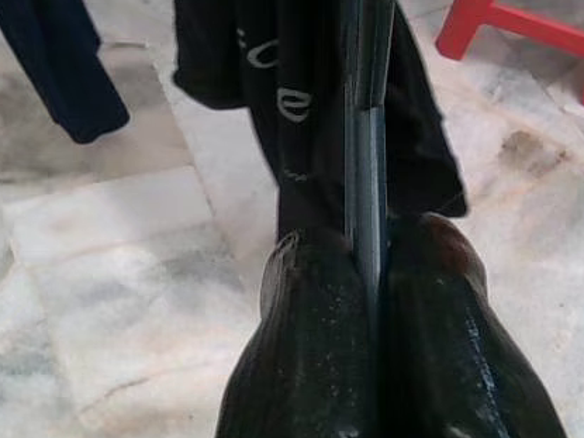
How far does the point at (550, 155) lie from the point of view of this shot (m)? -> 0.959 m
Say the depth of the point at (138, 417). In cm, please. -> 78.3 cm
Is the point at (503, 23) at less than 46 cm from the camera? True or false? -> false
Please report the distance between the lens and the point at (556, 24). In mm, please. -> 916 mm
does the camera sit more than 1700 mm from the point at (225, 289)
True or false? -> false
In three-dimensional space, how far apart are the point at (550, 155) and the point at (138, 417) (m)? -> 0.778 m
